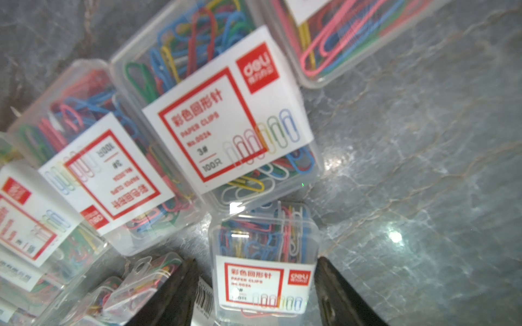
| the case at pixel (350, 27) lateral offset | Right by 3 centimetres. |
